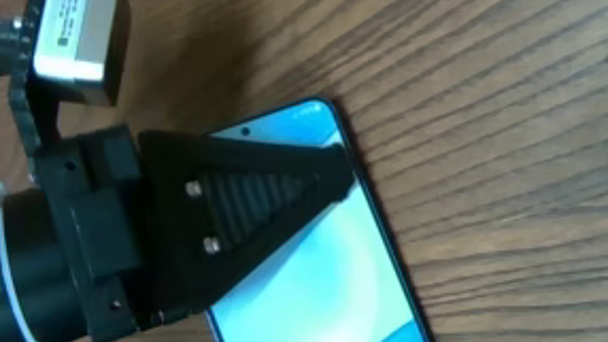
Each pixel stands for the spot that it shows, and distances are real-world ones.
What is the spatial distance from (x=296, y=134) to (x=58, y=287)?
0.10 m

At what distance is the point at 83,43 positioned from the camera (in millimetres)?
257

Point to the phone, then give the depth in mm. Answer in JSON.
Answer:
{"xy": [341, 340], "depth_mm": 282}

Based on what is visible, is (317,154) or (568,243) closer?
(568,243)

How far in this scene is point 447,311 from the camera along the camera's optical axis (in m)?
0.28

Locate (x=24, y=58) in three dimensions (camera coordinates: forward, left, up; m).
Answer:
(0.253, 0.093, 0.039)

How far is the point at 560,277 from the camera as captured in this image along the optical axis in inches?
9.65

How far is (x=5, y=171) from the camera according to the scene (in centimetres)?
47.3

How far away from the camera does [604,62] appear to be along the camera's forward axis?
223 millimetres

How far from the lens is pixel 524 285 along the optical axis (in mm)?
255

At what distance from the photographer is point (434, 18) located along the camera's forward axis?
26.2 centimetres

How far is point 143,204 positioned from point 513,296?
13.9 centimetres

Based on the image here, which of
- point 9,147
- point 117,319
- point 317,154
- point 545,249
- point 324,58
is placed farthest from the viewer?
point 9,147

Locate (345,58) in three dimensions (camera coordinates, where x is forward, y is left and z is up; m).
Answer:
(0.292, -0.018, 0.048)

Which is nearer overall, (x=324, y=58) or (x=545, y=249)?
(x=545, y=249)

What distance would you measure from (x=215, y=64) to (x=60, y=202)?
0.440ft

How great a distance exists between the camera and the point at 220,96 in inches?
13.49
